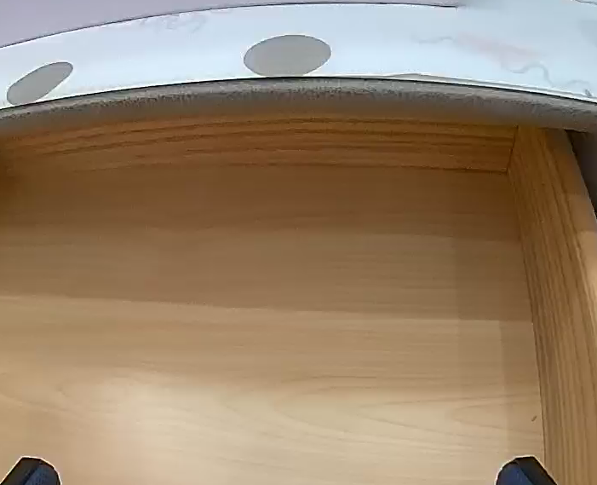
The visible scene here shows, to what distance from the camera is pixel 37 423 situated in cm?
24.3

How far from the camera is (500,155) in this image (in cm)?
31.9

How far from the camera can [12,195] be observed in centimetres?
36.0

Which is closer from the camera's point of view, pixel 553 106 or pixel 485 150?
pixel 553 106

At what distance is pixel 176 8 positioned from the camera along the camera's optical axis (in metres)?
0.217

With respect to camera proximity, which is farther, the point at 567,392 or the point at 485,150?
the point at 485,150

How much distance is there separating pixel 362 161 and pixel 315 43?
0.158m

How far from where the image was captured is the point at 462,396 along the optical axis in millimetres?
238

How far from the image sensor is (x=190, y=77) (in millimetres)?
182

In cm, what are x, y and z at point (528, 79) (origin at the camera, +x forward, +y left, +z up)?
(16.8, -8.1, 6.0)

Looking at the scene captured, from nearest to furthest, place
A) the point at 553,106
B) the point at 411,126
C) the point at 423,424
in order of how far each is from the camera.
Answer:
the point at 553,106 < the point at 423,424 < the point at 411,126

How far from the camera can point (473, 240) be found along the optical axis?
297 mm

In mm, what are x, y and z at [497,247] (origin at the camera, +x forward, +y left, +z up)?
(293, -117, -1)

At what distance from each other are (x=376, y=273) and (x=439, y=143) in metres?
0.099

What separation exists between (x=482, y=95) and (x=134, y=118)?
12.6 cm

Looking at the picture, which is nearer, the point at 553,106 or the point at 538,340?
the point at 553,106

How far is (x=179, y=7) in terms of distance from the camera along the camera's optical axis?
0.712 ft

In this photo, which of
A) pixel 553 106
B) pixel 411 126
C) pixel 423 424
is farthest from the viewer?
pixel 411 126

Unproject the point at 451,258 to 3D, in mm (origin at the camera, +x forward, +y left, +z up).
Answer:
(291, -87, -8)

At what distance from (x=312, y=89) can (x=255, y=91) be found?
0.063 feet

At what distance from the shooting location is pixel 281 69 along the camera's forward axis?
0.178 metres

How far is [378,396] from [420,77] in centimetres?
14.9

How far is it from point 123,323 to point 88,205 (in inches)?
4.21
